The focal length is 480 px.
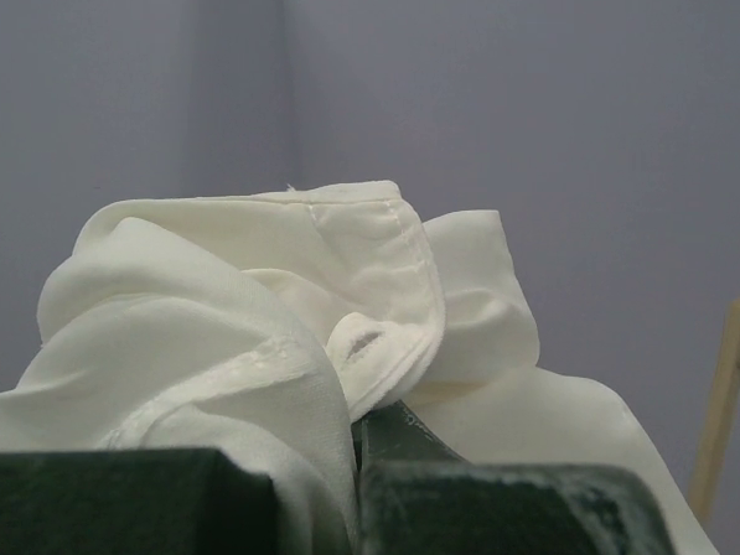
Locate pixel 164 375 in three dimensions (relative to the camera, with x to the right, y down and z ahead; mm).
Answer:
(-39, 19, 92)

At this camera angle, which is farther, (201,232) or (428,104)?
(428,104)

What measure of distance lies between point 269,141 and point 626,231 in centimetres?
37.8

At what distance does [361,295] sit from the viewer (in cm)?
13.2

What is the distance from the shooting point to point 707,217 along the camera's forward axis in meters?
0.463

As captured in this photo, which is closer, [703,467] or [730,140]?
[703,467]

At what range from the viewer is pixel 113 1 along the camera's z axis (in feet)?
1.241

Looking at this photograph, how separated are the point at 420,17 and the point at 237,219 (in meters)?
0.411

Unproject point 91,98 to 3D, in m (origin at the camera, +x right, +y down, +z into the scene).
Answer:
(-0.222, -0.143, 0.382)

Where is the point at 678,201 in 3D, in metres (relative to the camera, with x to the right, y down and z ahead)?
(0.302, -0.075, 0.465)

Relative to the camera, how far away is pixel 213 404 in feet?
0.268

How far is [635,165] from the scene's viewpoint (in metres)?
0.464

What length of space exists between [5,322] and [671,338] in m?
0.628

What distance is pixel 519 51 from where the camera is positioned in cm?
45.3

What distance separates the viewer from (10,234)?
0.366 meters

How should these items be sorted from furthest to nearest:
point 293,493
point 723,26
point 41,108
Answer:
point 723,26, point 41,108, point 293,493

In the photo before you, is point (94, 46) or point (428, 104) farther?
point (428, 104)

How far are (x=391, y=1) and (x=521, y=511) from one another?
513 millimetres

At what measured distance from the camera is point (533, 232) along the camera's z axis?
506 mm

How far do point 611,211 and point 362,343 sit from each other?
44.9 centimetres

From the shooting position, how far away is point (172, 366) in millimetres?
92

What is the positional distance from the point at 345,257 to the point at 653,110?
441mm

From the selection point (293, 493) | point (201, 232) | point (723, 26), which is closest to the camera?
point (293, 493)
